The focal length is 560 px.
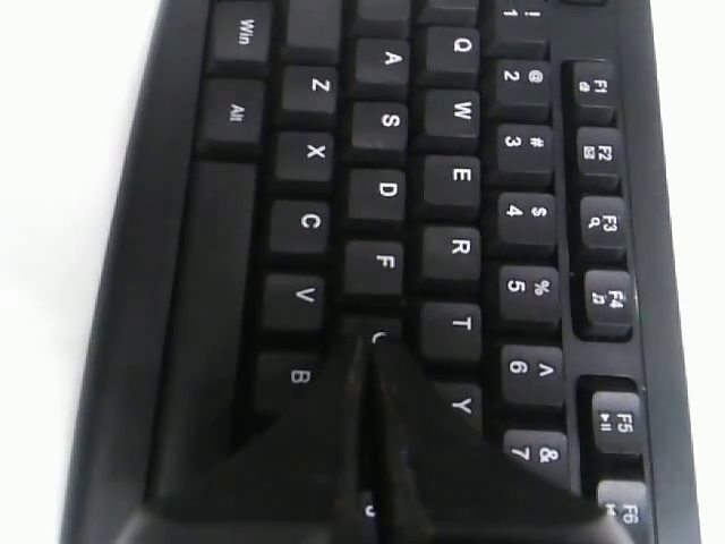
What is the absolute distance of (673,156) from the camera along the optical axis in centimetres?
17.1

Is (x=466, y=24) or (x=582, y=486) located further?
(x=466, y=24)

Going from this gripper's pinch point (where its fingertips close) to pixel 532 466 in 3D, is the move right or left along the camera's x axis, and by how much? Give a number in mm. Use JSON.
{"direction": "right", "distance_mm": 37}

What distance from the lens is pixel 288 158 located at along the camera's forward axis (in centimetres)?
14.3

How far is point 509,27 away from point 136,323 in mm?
124

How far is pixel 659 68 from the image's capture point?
0.18 m

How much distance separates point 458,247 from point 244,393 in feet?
0.20

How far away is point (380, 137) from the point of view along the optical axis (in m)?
0.14

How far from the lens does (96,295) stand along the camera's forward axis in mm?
151

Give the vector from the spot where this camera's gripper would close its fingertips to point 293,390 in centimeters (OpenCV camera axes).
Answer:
(-1.7, -0.1, 0.9)

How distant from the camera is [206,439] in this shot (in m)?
0.13

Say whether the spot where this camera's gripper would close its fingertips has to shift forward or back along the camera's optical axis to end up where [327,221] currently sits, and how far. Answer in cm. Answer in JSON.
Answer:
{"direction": "forward", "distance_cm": 2.0}

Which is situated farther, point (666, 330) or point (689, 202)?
point (689, 202)

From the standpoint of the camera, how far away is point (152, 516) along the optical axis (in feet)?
0.17

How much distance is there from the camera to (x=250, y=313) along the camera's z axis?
0.14m

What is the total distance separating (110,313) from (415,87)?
9.7 centimetres

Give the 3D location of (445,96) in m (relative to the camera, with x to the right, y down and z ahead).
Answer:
(0.022, -0.040, 0.148)

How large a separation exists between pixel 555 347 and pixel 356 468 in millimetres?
80

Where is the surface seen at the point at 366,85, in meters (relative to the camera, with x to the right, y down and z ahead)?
(0.001, -0.044, 0.149)

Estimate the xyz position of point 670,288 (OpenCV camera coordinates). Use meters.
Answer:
(0.076, 0.010, 0.140)

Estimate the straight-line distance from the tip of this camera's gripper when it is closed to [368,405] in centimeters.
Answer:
1.7

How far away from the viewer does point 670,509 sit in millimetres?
126

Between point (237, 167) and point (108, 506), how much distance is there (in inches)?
3.29

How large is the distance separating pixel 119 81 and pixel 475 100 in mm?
104

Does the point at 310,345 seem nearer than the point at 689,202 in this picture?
Yes
